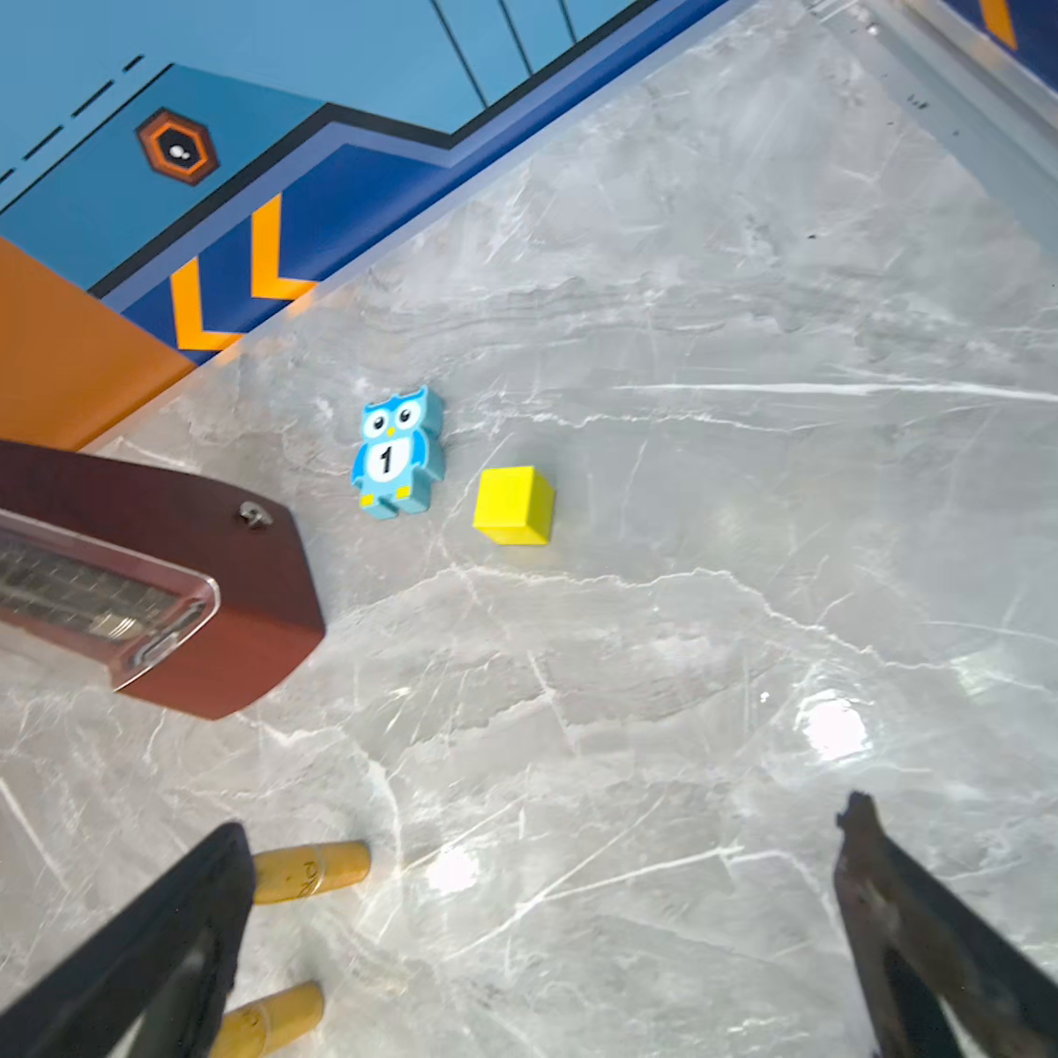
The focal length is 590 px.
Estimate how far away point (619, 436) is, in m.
0.31
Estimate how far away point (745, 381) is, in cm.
29.4
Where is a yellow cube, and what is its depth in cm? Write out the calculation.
Location: (518, 497)
Opposite edges: (477, 500), (552, 509)
Span in pixels = sqrt((552 - 477)^2 + (509 - 500)^2) = 76 px
Actual span ≈ 3.8 cm
Depth = focal length * actual span / span in pixels = 590 * 3.8 / 76 = 29.5 cm
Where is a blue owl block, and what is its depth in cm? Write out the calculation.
Location: (400, 457)
Opposite edges: (394, 397), (399, 512)
Span in pixels = sqrt((399 - 394)^2 + (512 - 397)^2) = 115 px
Actual span ≈ 6.8 cm
Depth = focal length * actual span / span in pixels = 590 * 6.8 / 115 = 34.9 cm
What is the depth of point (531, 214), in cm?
39.7
